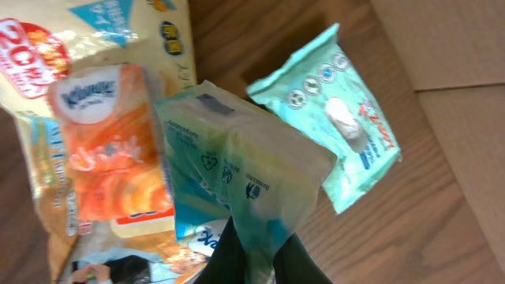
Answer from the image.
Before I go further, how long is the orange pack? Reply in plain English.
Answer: I'd say 7.4 centimeters.
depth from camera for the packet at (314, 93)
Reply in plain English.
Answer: Around 18.1 centimeters.
